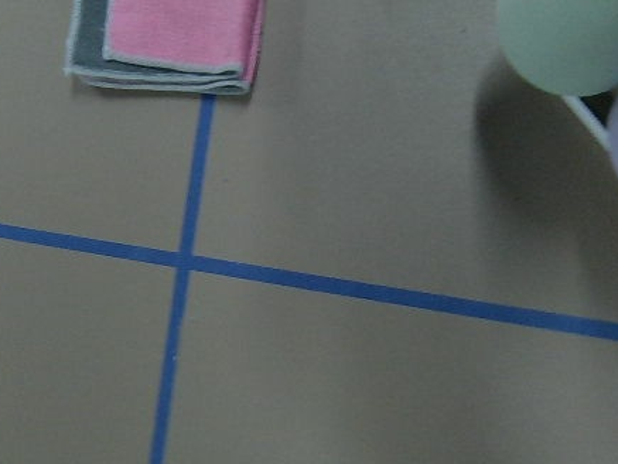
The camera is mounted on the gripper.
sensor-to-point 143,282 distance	0.43 m
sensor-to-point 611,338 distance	0.37 m
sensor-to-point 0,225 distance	0.45 m
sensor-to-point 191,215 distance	0.43 m
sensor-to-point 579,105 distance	0.36 m
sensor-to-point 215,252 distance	0.42 m
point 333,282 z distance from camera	0.41 m
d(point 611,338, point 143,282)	0.29 m
